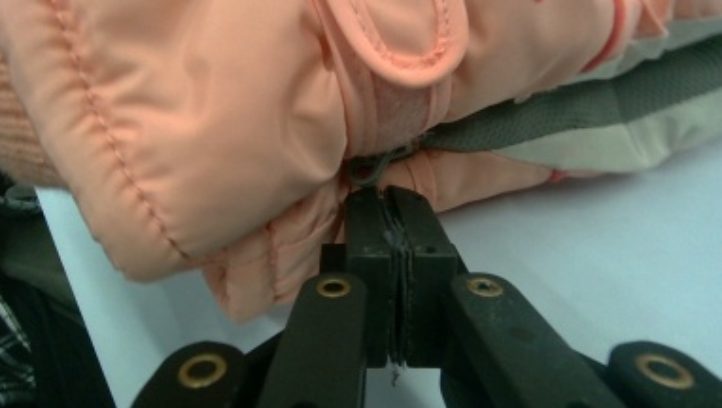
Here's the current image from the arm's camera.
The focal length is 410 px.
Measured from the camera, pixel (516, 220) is 13.9 centimeters away.
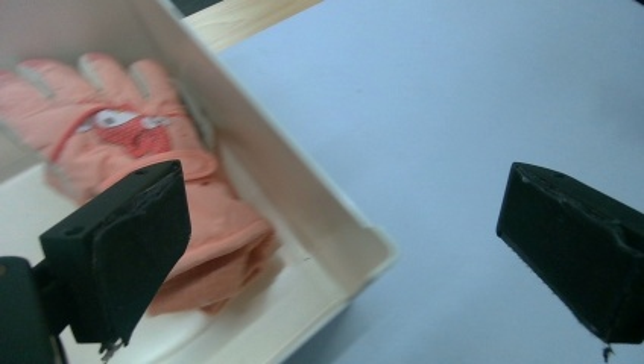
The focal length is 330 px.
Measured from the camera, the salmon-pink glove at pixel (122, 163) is 20.9 centimeters away.
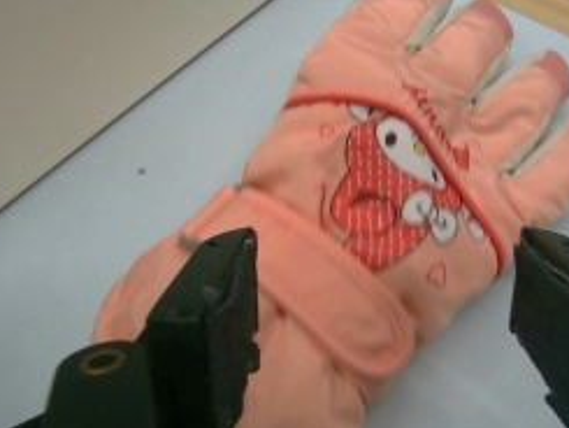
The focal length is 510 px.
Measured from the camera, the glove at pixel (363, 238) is 13.8 centimeters away.
